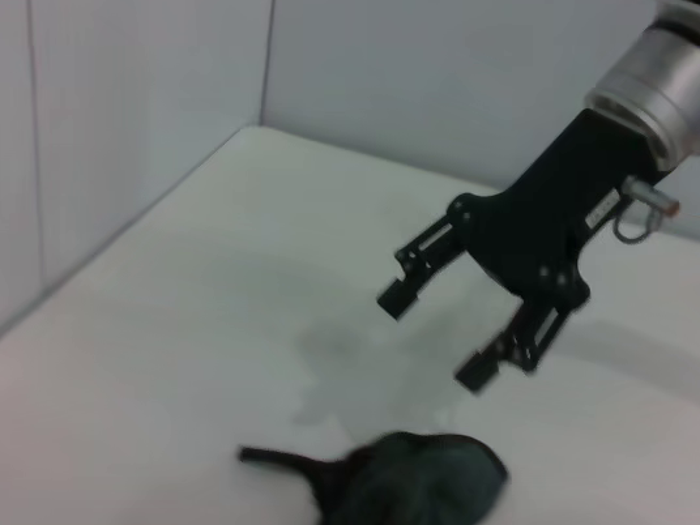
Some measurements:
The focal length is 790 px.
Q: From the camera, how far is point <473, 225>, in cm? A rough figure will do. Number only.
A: 45
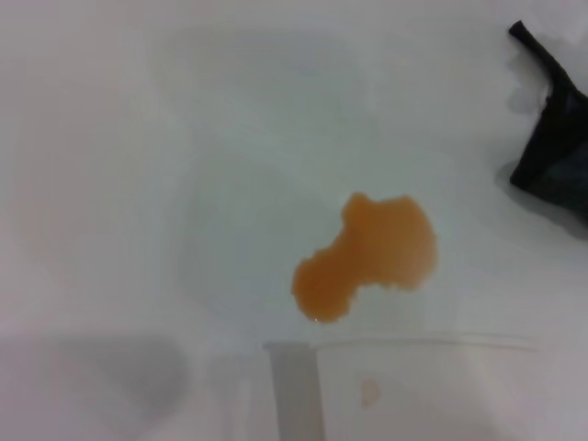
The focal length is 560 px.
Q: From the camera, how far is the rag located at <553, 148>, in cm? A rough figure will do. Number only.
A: 29
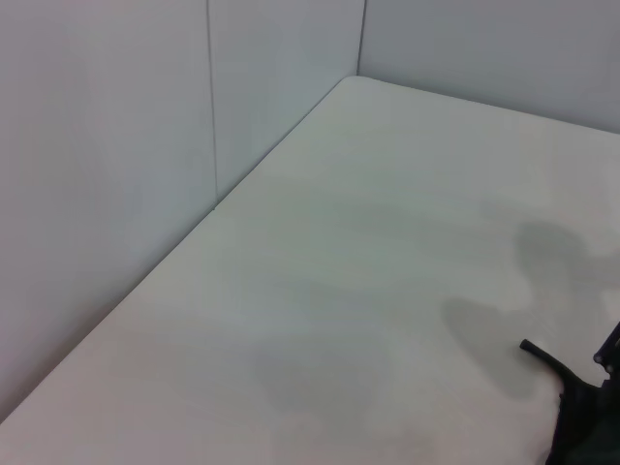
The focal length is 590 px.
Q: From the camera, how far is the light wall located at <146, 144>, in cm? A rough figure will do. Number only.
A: 47
